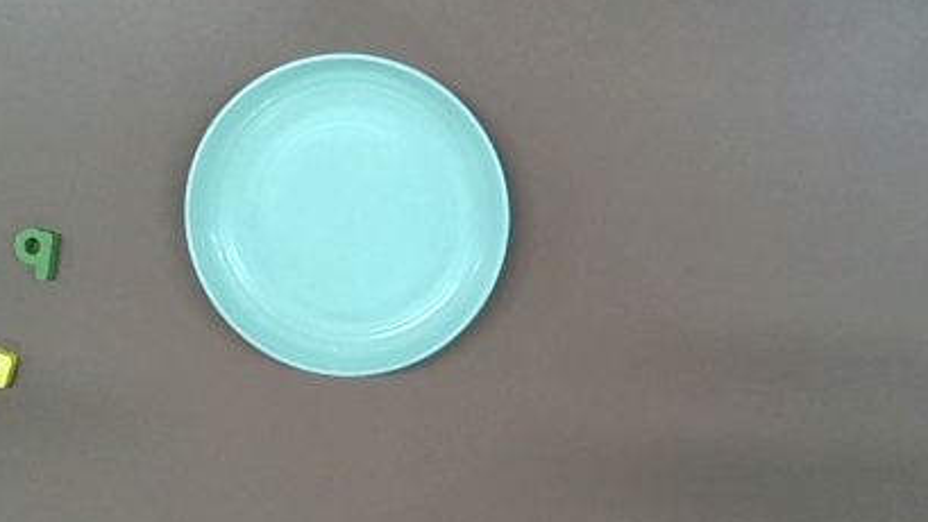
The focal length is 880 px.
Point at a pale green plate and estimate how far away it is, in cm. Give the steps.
Location: (348, 214)
Edge pixels: (184, 214), (511, 214)
Apparent size = 511 − 184 = 327 px
True size ≈ 20.0 cm
Distance = focal length × true size / apparent size = 880 × 20.0 / 327 = 53.8 cm
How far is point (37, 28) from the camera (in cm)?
54.5
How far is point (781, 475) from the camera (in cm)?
58.7
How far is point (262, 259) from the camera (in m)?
0.562
